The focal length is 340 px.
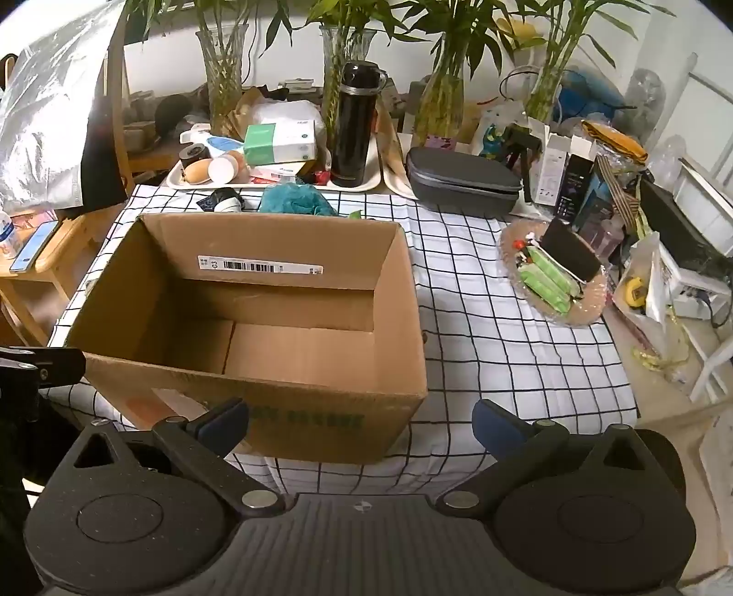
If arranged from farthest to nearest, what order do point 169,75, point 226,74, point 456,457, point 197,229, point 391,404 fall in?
point 169,75
point 226,74
point 456,457
point 197,229
point 391,404

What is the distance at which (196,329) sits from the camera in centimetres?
38.7

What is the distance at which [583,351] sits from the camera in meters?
0.448

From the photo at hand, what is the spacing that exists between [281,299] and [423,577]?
352mm

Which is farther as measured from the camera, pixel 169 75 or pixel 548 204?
pixel 169 75

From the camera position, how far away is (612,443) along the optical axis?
2.64 inches

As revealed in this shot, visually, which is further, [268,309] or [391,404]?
[268,309]

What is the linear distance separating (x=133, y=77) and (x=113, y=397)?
1420 mm

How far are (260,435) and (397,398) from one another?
5.07 inches

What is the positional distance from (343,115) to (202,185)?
29.4 centimetres

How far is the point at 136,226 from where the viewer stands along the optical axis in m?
0.274

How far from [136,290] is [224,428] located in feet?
0.840

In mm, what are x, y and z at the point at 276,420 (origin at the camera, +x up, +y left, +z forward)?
(-72, 61, 231)

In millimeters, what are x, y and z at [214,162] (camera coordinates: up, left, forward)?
(286, 271, 540)

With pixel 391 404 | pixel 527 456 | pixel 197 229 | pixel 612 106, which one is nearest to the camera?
pixel 527 456

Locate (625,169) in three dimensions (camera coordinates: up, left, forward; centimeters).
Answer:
(35.2, -62.2, 57.8)

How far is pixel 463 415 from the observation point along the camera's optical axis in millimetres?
372

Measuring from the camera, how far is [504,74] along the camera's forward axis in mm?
908

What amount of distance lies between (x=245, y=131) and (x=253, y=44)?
667mm

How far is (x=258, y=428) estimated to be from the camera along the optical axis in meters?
0.247

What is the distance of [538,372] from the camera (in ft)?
1.370

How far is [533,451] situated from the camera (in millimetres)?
73

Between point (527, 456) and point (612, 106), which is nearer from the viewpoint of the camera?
point (527, 456)
